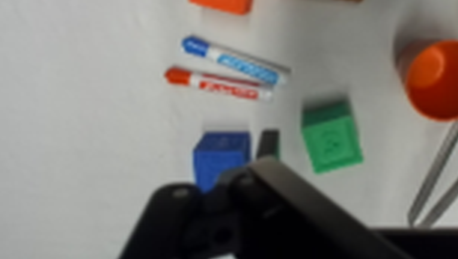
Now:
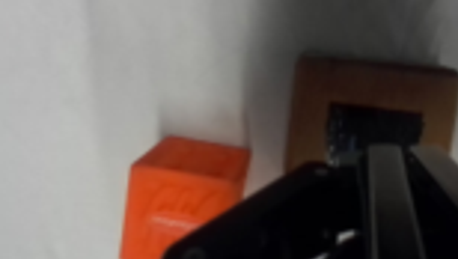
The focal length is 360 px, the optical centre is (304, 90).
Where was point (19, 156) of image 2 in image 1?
out of view
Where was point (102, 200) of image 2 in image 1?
out of view
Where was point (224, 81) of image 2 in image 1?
out of view
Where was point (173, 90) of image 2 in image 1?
out of view
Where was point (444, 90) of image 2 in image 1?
out of view
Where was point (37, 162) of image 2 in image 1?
out of view
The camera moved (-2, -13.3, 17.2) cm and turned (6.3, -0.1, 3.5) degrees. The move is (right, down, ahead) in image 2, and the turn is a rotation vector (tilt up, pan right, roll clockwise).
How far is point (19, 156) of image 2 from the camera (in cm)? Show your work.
Match in image 1: out of view, so can't triangulate
Depth ≈ 23.5 cm
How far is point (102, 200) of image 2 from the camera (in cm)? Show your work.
Match in image 1: out of view, so can't triangulate
Depth ≈ 24.1 cm
